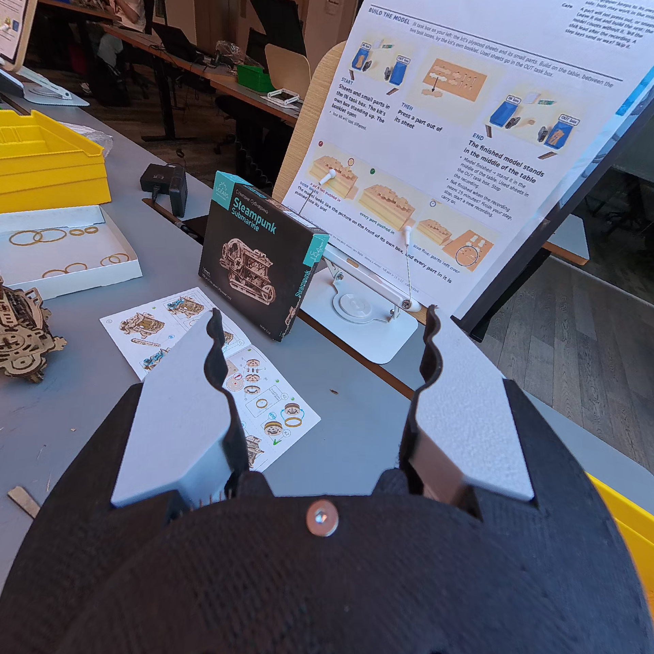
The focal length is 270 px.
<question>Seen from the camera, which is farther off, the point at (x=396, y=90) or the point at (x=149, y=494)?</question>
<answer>the point at (x=396, y=90)</answer>
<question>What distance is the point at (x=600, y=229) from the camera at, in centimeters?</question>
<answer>419.7 cm</answer>
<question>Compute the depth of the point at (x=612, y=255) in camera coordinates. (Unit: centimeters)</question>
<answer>373.3 cm</answer>
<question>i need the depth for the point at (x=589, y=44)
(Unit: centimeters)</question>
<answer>23.2 cm</answer>
